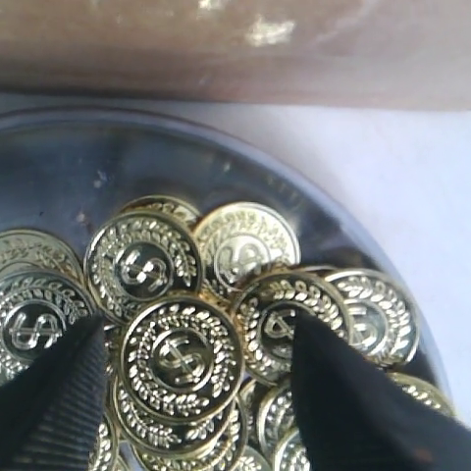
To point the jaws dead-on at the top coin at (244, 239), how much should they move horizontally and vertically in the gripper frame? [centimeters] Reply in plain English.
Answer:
In the gripper's frame, pointing the fingers straight at the top coin at (244, 239) calls for a shift of 1.2 centimeters right and 2.1 centimeters up.
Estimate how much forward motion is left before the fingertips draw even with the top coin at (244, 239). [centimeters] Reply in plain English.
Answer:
The remaining forward travel before the fingers are even with the top coin at (244, 239) is 2.0 centimeters.
